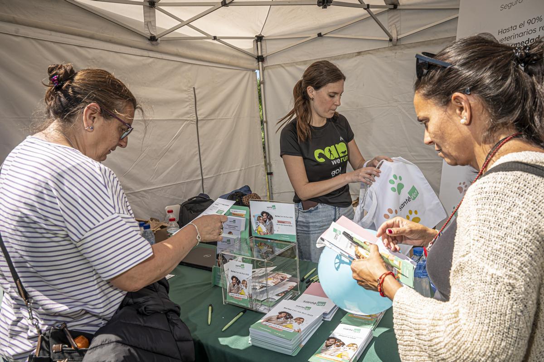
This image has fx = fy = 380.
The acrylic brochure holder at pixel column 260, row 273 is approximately 24.4 centimeters in width.
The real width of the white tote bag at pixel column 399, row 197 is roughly 35.6 centimeters.
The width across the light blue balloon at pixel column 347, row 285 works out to 20.9 centimeters.
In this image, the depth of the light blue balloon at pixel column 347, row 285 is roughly 98.0 centimeters.
